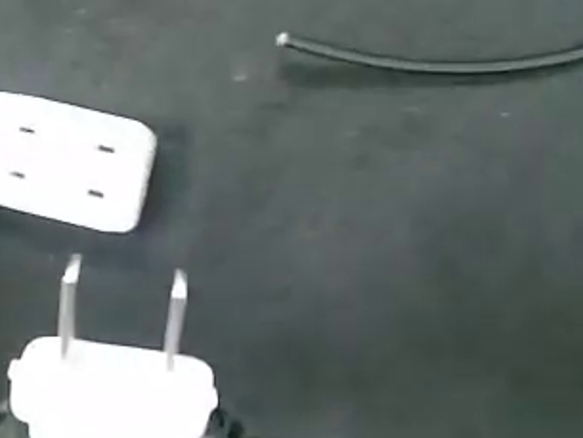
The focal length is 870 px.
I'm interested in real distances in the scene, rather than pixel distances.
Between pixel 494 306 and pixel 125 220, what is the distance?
10.7cm

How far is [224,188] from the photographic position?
0.248 metres

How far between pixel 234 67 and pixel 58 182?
5.9 cm

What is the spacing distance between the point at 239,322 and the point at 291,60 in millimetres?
75

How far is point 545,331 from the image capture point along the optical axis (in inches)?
10.10

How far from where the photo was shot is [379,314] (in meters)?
0.253

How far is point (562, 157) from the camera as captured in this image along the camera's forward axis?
0.254 m

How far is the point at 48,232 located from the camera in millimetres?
245

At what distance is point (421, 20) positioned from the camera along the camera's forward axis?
250mm

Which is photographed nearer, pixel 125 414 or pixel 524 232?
pixel 125 414

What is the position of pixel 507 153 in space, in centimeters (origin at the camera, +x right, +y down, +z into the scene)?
(5.8, -1.7, 25.3)

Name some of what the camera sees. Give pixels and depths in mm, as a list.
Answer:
- white outlet socket [54, 159]: 229 mm
- white two-prong plug [117, 385]: 115 mm

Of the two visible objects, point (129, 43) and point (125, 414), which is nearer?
point (125, 414)

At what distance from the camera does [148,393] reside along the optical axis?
0.116 metres

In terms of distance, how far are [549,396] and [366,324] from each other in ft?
0.182

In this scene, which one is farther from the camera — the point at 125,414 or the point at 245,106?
the point at 245,106

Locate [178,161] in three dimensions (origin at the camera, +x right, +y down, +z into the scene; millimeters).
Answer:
(-32, -16, 247)

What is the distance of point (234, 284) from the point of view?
0.820 ft
